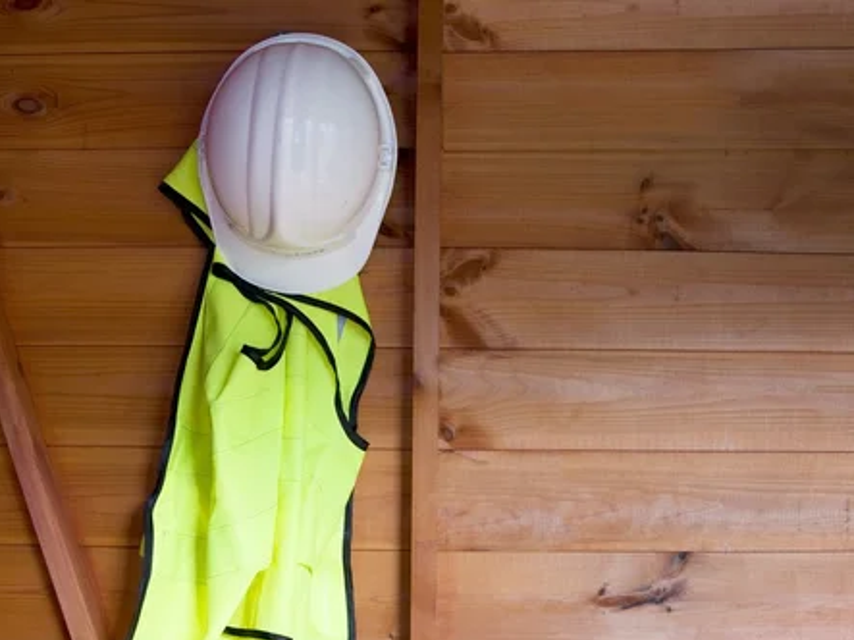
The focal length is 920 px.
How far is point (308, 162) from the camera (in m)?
1.274
